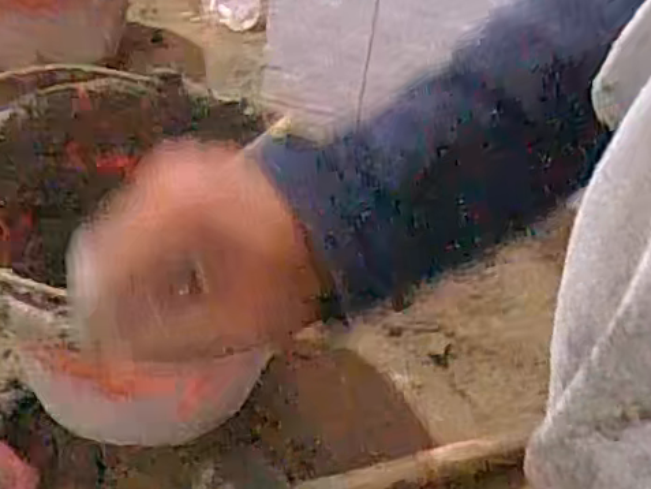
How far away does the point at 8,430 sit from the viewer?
0.59 meters

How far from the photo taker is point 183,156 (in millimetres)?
631

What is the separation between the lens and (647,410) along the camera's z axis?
0.810ft

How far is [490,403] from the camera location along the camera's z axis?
0.69 meters

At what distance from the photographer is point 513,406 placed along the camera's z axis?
0.69 metres

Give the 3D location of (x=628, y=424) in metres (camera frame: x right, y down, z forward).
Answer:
(0.091, 0.055, 0.255)

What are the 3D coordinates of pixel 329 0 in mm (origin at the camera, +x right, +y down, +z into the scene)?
(0, -244, 841)

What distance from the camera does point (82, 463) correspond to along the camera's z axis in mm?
573

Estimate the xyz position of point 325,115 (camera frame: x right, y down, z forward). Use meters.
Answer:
(-0.004, -0.136, 0.884)

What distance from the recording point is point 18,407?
23.79 inches

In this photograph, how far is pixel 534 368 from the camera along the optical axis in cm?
72.4

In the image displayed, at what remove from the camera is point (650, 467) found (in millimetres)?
261
